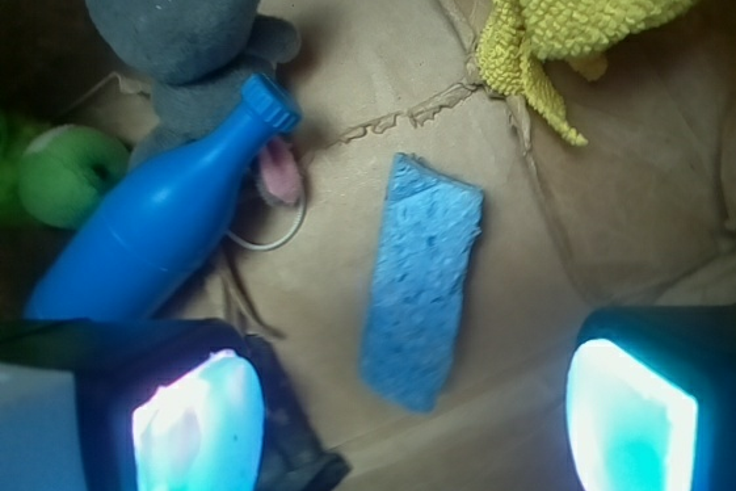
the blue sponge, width 2.5 cm
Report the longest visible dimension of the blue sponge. 6.4 cm
